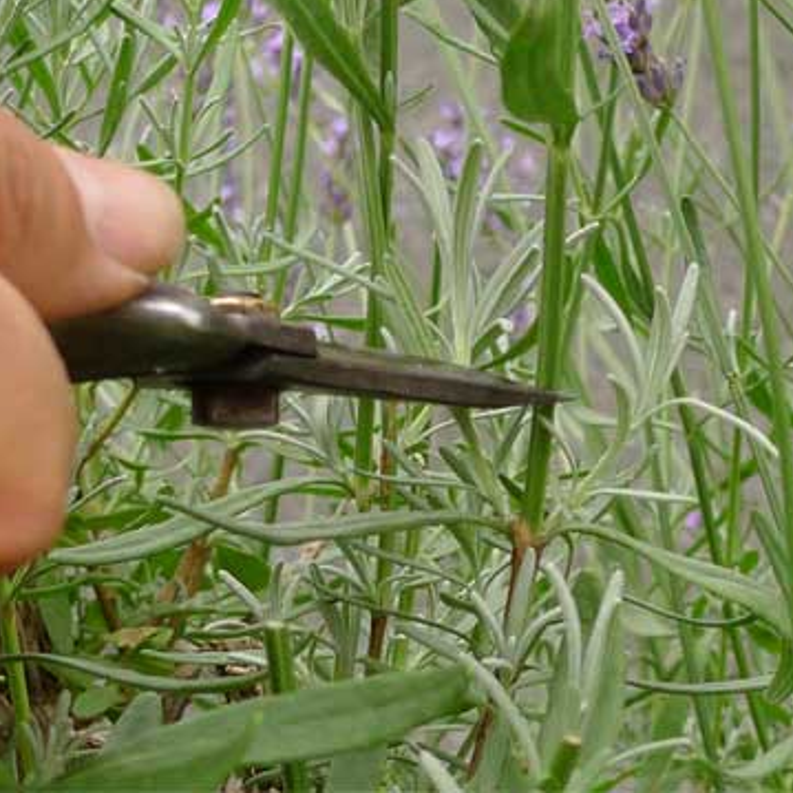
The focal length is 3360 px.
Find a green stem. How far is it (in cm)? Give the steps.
Pixel: (16, 677)
Opposite edges: (3, 579), (27, 776)
Apparent size = √((27 − 3)² + (776 − 579)²) = 198 px
True size ≈ 3.7 cm
Distance = focal length × true size ÷ apparent size = 3360 × 3.7 ÷ 198 = 62.8 cm
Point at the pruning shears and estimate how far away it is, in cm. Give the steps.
Pixel: (257, 361)
Opposite edges: (54, 334), (557, 400)
Apparent size = √((557 − 54)² + (400 − 334)²) = 507 px
True size ≈ 8.0 cm
Distance = focal length × true size ÷ apparent size = 3360 × 8.0 ÷ 507 = 53.0 cm
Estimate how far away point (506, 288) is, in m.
0.669
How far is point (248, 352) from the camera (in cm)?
52.7
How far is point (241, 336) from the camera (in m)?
0.518
